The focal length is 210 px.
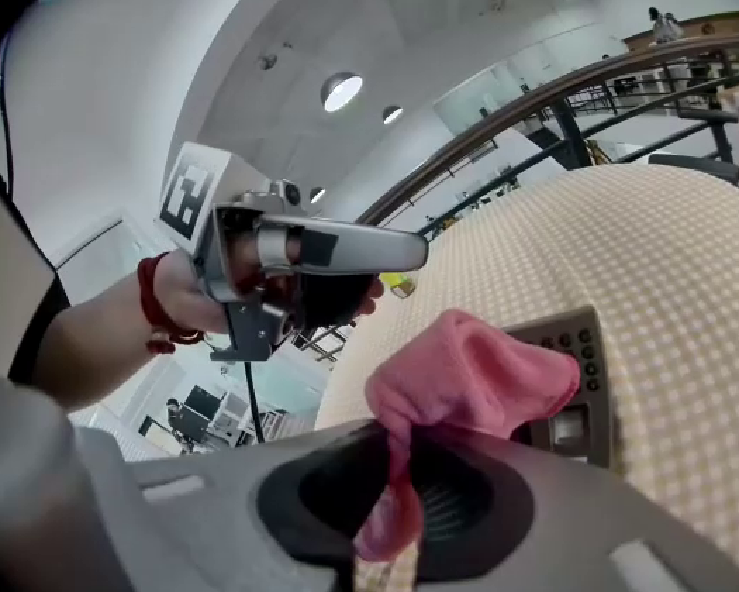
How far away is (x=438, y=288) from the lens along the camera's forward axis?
0.534 metres

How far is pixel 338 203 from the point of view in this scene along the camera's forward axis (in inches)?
306.17

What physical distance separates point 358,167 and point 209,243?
8060 mm

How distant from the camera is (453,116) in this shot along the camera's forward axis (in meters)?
5.333

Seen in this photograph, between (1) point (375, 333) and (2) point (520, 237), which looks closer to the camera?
(2) point (520, 237)

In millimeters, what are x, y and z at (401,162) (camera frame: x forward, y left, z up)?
(6448, -953, 4436)

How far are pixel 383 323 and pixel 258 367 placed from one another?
179.9 centimetres

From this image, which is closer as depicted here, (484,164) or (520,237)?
(520,237)

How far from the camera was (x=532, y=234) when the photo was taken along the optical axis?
14.43 inches

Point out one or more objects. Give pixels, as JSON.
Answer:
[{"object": "pink cloth", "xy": [465, 377]}]

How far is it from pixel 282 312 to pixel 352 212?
8333 mm

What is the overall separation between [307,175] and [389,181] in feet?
8.796

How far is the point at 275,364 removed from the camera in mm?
1826

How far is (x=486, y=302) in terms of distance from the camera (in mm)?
353

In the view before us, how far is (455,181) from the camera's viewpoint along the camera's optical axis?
21.534 feet

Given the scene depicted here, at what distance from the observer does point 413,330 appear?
1.622 ft

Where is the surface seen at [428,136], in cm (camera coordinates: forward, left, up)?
(578.1, -170.0, 513.5)
